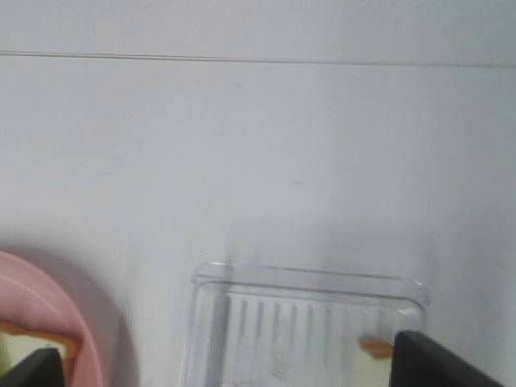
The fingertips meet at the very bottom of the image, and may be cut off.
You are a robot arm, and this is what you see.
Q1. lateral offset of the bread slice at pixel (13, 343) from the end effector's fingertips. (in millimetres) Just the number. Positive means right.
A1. -128

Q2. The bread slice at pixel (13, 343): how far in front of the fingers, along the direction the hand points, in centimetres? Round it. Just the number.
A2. 20

